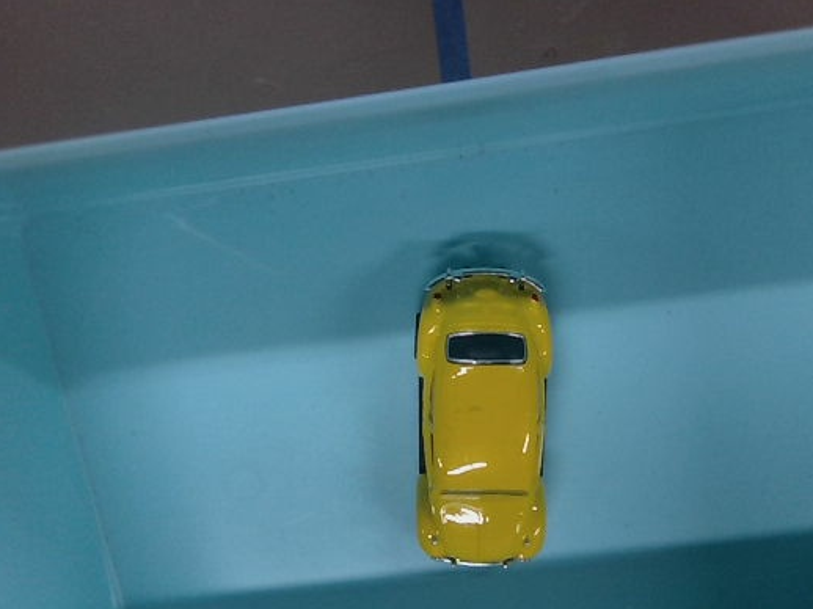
Prompt: Is the car to the left or right of the blue bin at pixel (168, 369) in the image?
Response: right

Prompt: If the gripper fingers can only open to 10 cm, is the car narrow enough to fit between them?
Response: yes

